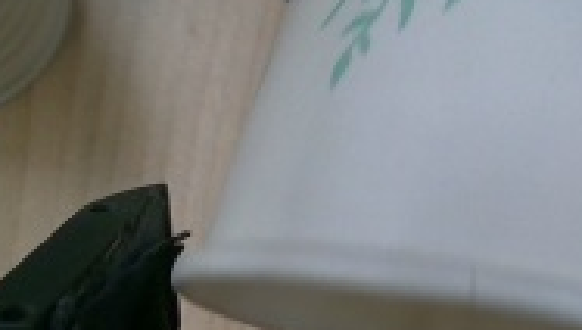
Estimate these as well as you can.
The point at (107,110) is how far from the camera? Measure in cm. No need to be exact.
From the viewpoint of this photo, the point at (107,110) is 19 cm away.
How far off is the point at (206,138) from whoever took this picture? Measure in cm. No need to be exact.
The point at (206,138) is at a depth of 19 cm.
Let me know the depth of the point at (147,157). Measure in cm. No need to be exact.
From where the picture was taken, the point at (147,157) is about 19 cm away.
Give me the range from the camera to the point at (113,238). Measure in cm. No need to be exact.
The point at (113,238) has a depth from the camera of 8 cm.
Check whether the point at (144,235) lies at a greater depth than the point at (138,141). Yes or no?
No.
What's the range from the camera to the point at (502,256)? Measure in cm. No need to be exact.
Judging by eye, the point at (502,256) is 5 cm from the camera.
